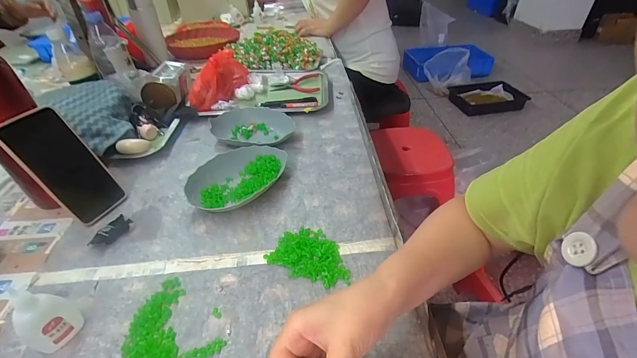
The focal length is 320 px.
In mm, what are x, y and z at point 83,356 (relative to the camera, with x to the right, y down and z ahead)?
(-240, 181, 323)

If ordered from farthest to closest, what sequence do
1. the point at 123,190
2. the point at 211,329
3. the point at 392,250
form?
the point at 123,190 > the point at 392,250 > the point at 211,329

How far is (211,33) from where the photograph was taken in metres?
1.030

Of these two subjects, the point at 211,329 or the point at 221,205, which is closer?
the point at 211,329

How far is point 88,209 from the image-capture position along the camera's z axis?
459 millimetres

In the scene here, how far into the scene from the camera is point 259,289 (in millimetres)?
373

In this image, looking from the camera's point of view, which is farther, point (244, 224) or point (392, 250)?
point (244, 224)

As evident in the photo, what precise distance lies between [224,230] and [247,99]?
0.384 m

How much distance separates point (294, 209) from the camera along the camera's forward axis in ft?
1.539

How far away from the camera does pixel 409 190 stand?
985 millimetres

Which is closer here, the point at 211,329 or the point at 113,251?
the point at 211,329

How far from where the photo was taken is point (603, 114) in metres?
0.213

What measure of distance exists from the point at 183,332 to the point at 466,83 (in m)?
2.281

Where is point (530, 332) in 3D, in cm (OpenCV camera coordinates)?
(17.1, 12.4, 25.5)

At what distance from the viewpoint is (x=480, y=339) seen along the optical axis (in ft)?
1.273

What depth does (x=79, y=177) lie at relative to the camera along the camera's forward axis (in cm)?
45.4

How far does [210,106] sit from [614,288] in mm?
677

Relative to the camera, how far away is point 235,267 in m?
0.398

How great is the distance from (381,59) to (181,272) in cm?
98.2

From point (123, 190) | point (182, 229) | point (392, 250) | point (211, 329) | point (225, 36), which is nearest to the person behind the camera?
point (211, 329)

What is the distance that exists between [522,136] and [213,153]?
181.8 centimetres

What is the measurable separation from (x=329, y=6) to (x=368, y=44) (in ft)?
0.595

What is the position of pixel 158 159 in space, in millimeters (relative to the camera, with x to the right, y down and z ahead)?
(-288, -35, 572)
